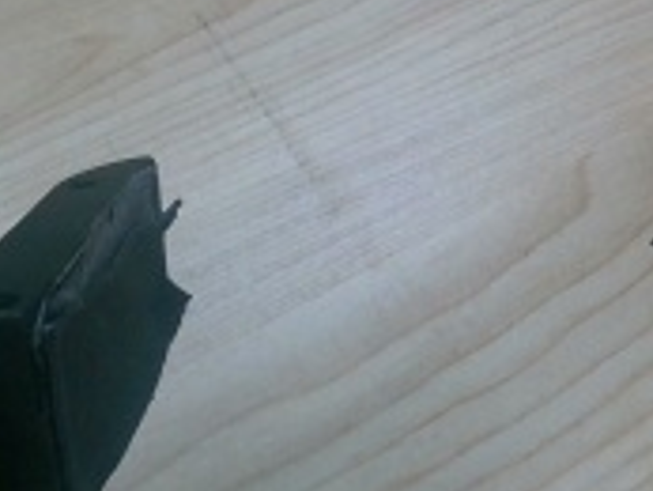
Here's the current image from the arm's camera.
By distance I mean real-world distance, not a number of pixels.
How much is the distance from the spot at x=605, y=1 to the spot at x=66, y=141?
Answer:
It's about 17 cm.
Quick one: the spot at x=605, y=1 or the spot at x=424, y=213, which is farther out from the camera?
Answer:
I think the spot at x=605, y=1.
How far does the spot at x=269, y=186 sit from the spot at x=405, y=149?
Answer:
4 cm
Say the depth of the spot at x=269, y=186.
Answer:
Looks like 21 cm.
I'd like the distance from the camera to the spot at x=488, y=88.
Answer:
Close to 23 cm.
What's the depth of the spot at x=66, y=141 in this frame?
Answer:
It's about 20 cm away.
